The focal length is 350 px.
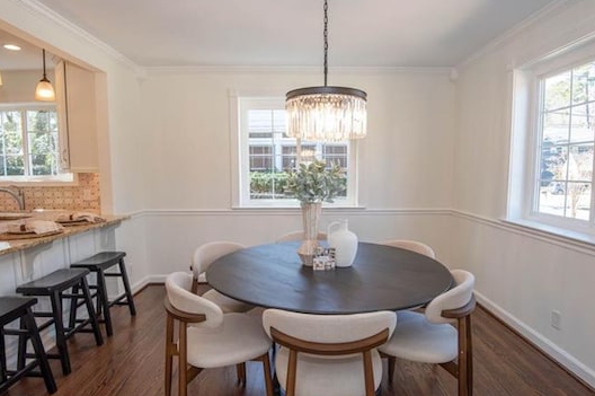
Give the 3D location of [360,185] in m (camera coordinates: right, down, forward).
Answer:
(0.72, -0.14, 3.96)

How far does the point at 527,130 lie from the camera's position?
2.81 metres

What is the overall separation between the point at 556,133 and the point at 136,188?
12.8ft

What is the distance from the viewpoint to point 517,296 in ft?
9.15

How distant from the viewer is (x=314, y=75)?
3.83m

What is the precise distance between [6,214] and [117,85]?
1.81m

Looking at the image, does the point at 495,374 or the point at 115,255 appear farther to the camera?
the point at 115,255

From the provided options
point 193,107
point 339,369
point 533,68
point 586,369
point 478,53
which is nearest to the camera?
point 339,369

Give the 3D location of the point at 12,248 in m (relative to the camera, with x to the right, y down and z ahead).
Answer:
(-1.71, 0.31, 2.15)

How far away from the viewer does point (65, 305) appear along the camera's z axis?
9.74 feet

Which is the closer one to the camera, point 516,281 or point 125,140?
point 516,281

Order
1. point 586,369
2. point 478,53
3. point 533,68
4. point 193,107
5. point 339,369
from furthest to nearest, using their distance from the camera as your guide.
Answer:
point 193,107, point 478,53, point 533,68, point 586,369, point 339,369

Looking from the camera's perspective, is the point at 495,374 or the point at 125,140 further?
the point at 125,140

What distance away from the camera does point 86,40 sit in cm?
295

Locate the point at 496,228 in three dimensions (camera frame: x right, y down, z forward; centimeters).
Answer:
(178, 27, 308)

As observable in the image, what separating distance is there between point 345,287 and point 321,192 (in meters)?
0.58

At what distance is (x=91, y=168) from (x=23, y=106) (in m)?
1.82

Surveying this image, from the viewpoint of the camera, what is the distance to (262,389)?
85.0 inches

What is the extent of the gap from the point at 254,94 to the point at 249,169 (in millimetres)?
851

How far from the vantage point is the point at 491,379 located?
2190 mm

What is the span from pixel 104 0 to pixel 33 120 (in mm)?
2775

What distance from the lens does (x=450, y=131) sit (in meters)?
3.91

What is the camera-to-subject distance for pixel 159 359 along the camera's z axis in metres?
2.51
